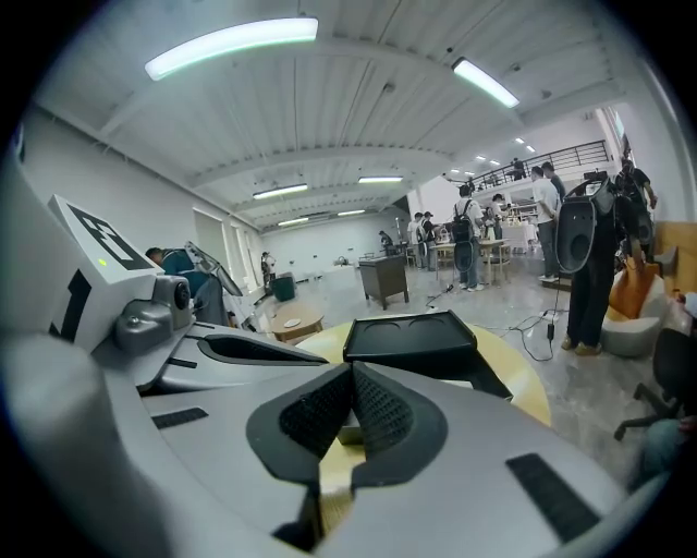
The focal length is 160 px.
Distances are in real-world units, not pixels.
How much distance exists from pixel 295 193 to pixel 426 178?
384.3 centimetres

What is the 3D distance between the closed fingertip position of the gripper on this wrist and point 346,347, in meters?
0.22

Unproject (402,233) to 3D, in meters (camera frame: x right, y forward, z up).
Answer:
(1.731, 5.404, 1.644)

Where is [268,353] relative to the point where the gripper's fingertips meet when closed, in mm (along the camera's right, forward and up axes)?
(-62, 15, -6)

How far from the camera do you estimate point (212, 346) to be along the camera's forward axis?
9.5 cm

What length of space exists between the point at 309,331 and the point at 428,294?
2144mm

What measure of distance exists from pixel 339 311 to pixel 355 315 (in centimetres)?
44.8

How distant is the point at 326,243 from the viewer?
5.24 metres

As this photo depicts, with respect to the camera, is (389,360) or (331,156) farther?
(331,156)

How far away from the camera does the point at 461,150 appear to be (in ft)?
9.68

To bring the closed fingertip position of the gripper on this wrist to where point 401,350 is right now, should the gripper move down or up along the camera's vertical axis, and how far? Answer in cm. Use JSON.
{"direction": "down", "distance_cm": 7.4}

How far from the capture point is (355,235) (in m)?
5.29

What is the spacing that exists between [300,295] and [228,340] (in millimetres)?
4749

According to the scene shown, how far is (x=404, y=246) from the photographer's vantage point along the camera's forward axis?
5028 millimetres

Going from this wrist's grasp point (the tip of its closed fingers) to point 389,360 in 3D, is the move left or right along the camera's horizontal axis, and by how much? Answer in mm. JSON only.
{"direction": "right", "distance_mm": 74}

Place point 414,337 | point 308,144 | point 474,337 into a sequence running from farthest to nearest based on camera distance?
point 308,144
point 414,337
point 474,337

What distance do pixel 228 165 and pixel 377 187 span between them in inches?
156.33

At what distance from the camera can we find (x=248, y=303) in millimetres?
3257

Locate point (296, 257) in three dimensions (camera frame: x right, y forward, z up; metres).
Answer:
(-1.801, 5.194, 0.781)

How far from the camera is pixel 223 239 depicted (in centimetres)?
360.9

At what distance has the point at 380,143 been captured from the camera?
263.4cm

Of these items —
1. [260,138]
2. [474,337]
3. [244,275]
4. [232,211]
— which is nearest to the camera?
[474,337]

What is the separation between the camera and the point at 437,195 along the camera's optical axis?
15.788ft

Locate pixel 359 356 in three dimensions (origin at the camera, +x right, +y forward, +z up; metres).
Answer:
(0.015, 0.291, -0.140)

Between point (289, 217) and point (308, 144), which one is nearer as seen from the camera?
point (308, 144)

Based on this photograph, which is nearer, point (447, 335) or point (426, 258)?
point (447, 335)

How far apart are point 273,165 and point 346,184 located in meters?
2.49
